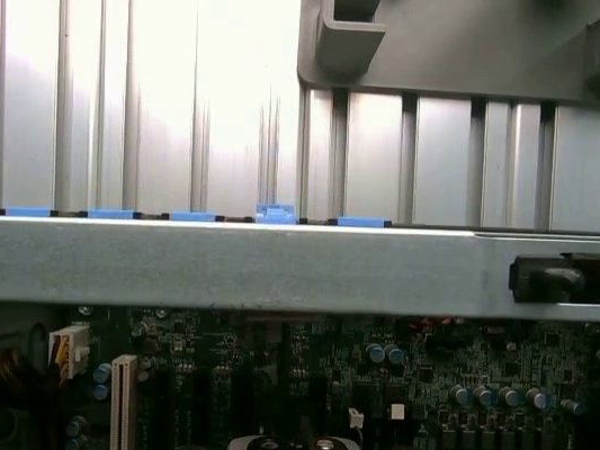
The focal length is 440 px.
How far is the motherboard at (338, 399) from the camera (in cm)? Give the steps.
Real span: about 28.0 cm
Opposite edges: (65, 397), (588, 402)
Apparent span = sqrt((588 - 65)^2 + (402 - 397)^2) = 523 px
Depth = focal length * real span / apparent span = 440 * 28.0 / 523 = 23.6 cm
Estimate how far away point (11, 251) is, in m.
0.086
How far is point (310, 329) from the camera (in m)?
0.237
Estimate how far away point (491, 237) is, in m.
0.087
